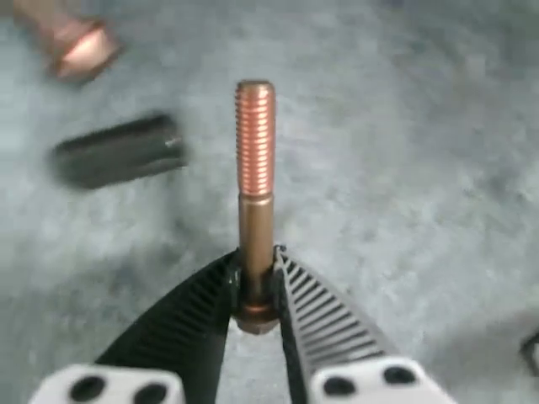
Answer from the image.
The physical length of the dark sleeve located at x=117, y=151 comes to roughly 0.045 m.
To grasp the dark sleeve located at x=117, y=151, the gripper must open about 0.019 m.
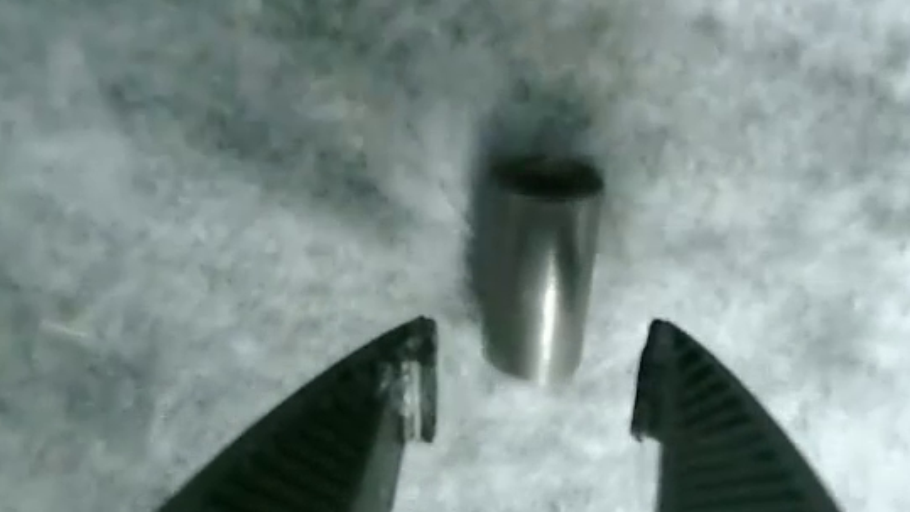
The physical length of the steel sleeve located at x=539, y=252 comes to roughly 0.038 m.
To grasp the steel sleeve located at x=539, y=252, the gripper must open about 0.021 m.
